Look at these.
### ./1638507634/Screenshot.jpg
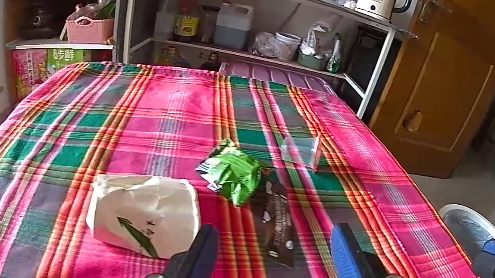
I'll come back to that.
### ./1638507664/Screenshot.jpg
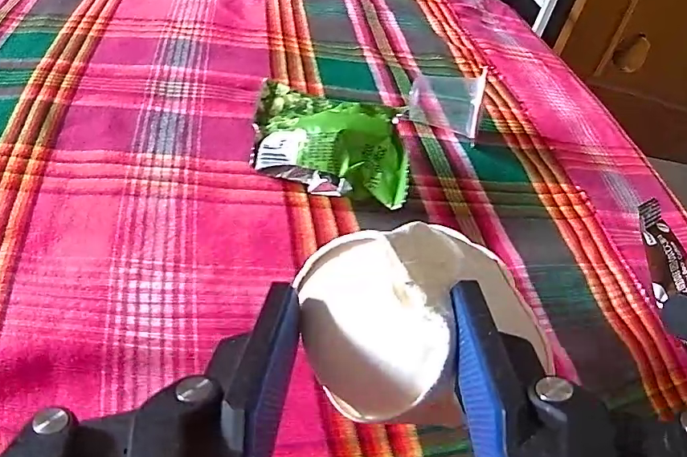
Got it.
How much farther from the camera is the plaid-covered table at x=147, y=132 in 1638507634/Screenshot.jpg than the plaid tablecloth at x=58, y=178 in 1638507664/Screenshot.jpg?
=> 102 millimetres
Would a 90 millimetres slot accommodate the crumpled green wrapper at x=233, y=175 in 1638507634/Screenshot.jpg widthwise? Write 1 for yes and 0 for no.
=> 1
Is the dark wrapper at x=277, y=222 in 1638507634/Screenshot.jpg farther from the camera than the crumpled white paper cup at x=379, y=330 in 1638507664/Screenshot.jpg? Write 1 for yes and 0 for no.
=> 1
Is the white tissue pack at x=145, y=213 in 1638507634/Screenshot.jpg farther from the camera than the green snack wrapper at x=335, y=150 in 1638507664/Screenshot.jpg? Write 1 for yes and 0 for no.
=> 0
